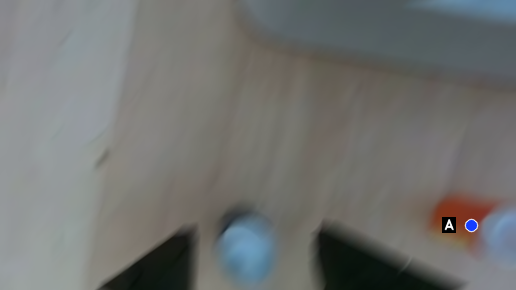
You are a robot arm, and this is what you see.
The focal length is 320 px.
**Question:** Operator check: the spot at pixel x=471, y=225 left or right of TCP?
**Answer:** right

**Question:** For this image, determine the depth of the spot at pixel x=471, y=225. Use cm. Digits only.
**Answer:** 11.0

